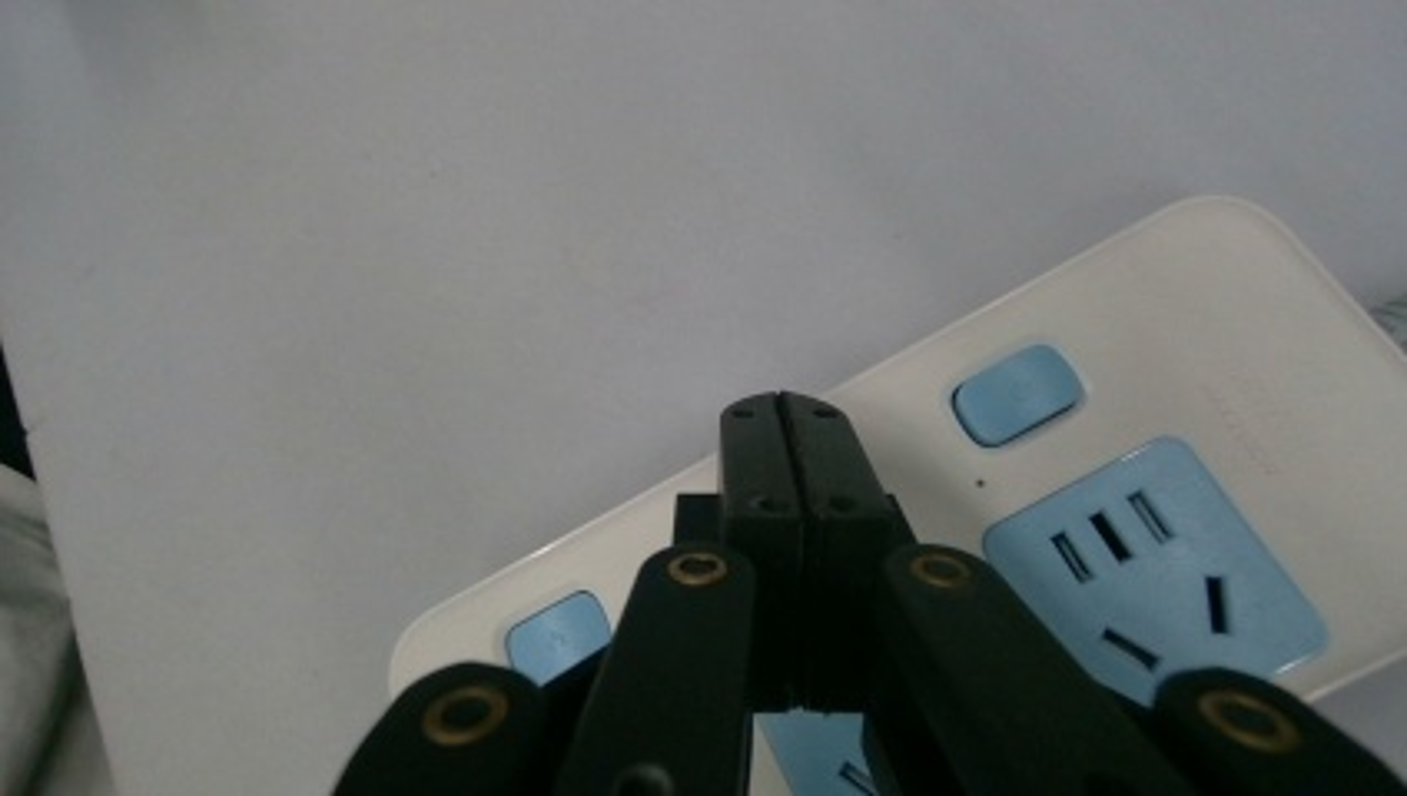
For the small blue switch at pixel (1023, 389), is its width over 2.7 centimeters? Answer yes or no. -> no
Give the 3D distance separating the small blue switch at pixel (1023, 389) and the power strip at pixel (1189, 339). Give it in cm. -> Somewhere around 2.6 centimeters.
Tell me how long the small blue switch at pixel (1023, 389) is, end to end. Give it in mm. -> About 18 millimeters, I think.
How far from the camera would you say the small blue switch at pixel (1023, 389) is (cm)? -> Somewhere near 11.2 centimeters.
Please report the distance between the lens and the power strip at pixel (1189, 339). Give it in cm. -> About 10.9 centimeters from the camera.
